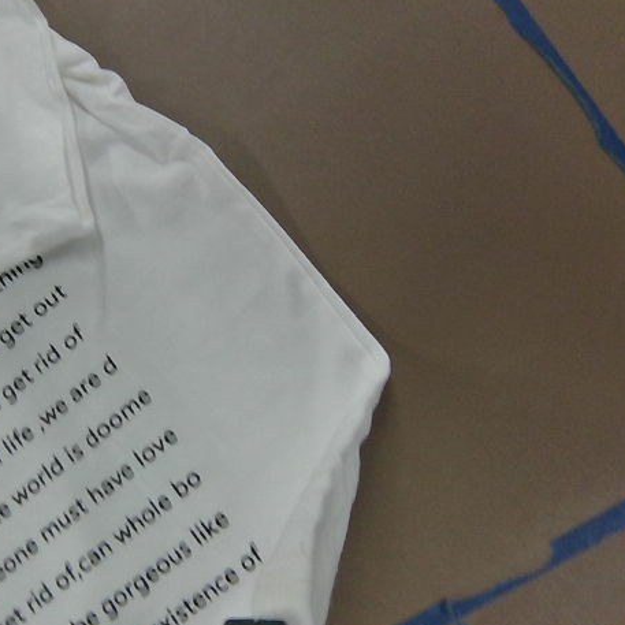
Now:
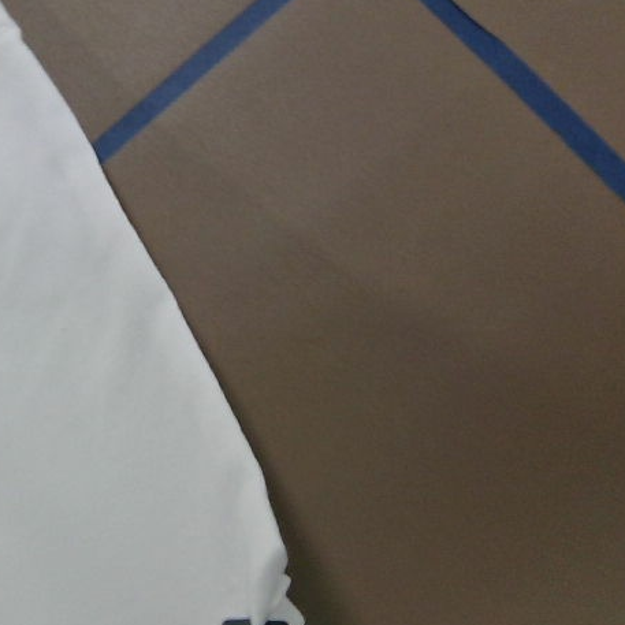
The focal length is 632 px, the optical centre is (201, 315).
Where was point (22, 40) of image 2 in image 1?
out of view
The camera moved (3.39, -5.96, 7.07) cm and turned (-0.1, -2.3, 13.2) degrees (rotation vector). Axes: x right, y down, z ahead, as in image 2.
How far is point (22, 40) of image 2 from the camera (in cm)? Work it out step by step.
In image 1: out of view, so can't triangulate
Estimated depth ≈ 26.7 cm
